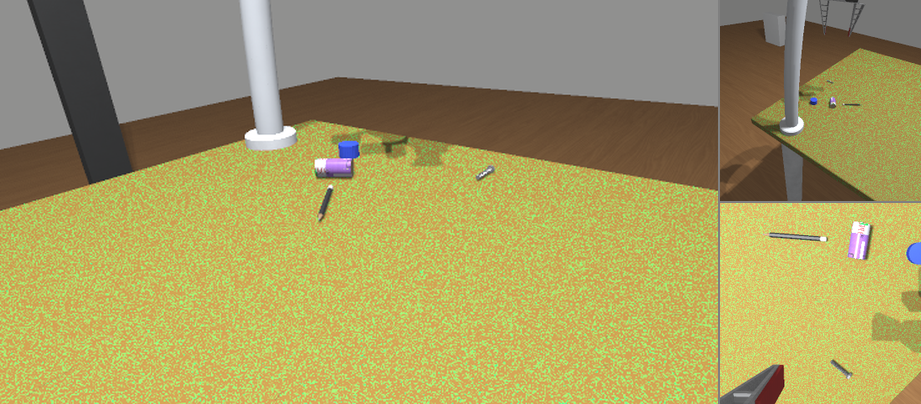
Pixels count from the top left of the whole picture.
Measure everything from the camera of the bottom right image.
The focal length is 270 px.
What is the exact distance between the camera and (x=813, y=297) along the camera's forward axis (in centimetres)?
41.7

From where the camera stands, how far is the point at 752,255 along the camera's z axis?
417 mm

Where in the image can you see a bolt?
[841,369]

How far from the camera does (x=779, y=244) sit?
0.408m

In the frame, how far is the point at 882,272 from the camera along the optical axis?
0.397 meters

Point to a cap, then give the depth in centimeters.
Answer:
(919, 253), 36.5 centimeters

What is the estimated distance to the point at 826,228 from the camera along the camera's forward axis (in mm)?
395

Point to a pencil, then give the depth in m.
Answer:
(796, 237), 0.396 m

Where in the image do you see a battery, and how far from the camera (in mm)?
(859, 240), 367 mm

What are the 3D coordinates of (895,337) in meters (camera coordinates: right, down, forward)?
(0.118, 0.054, 0.413)

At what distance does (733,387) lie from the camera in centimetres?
46.2

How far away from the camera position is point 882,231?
38.5 cm

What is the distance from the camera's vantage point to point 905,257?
38.8 centimetres
